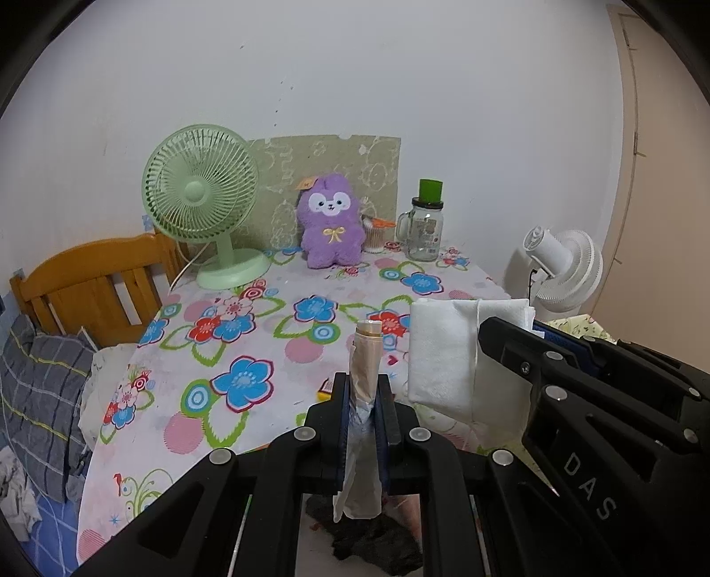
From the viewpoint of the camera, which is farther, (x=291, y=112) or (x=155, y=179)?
(x=291, y=112)

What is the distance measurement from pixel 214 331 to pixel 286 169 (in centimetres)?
40.8

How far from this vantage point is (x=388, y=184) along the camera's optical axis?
0.64 metres

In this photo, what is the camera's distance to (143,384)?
287 mm

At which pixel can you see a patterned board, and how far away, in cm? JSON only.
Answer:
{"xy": [328, 164], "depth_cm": 58.0}

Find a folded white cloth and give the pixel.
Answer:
(441, 350)

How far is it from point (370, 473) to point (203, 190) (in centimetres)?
43.7

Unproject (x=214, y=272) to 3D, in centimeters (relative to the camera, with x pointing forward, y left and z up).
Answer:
(51.5, 30.1, 7.9)

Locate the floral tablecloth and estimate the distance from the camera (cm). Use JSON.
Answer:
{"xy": [249, 337], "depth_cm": 38.7}

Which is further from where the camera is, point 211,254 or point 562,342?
point 211,254

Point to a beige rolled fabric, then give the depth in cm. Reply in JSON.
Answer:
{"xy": [364, 368], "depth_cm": 10.7}

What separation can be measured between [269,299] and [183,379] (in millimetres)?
215

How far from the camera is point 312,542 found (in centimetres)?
16.6

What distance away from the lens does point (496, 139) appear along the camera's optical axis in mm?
594

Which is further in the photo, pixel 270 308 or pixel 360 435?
pixel 270 308

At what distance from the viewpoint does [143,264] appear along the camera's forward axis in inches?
21.89

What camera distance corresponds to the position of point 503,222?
2.469 ft

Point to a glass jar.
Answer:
(423,231)

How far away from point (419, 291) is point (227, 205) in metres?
0.37

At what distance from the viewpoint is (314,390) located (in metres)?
0.31

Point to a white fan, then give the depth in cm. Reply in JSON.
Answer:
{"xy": [564, 270], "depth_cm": 65.3}

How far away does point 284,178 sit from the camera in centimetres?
57.7

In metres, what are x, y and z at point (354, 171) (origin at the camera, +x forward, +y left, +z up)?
(0.602, 0.009, 0.337)
